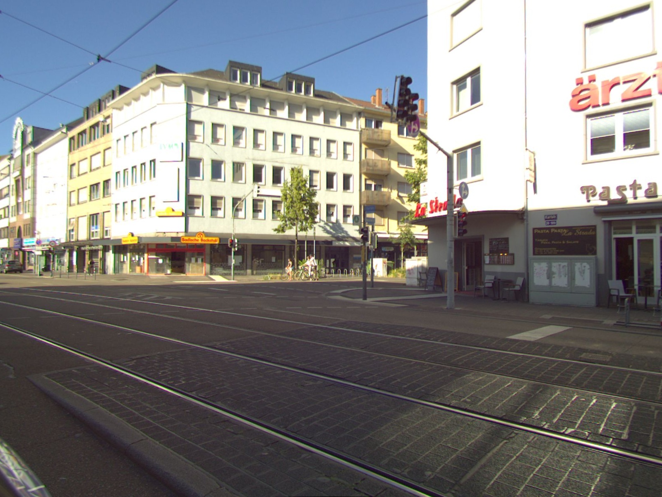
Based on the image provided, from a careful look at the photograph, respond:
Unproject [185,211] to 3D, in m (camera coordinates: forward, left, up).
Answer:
(34.14, 12.06, 2.94)

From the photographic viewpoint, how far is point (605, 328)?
9951mm

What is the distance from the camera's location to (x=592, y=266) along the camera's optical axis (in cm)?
1342

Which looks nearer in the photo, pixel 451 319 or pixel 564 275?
pixel 451 319

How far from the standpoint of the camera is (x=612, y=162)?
1357 centimetres

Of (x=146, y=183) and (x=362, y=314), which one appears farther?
(x=146, y=183)

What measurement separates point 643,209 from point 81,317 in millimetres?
16459

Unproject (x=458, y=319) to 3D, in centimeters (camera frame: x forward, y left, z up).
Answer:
(1111, -341, -185)

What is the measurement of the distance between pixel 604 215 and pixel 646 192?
1284 millimetres

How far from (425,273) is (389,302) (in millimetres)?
6285

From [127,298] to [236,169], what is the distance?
24.8 metres

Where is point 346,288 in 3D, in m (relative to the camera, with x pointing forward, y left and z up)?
(22.96, -0.83, -2.19)

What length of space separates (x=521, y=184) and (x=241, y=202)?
84.7 ft

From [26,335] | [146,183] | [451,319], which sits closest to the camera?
[26,335]

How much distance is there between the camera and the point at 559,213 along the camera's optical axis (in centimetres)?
1453

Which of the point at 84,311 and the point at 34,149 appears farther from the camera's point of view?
the point at 34,149

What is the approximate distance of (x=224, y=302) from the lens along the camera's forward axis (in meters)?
14.0

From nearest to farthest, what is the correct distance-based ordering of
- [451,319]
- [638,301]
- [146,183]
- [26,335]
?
1. [26,335]
2. [451,319]
3. [638,301]
4. [146,183]

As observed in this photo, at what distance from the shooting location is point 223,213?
3553 cm

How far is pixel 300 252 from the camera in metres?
38.5

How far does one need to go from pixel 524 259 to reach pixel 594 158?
3.99 m

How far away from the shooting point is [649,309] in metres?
12.3

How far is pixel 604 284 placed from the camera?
1362cm
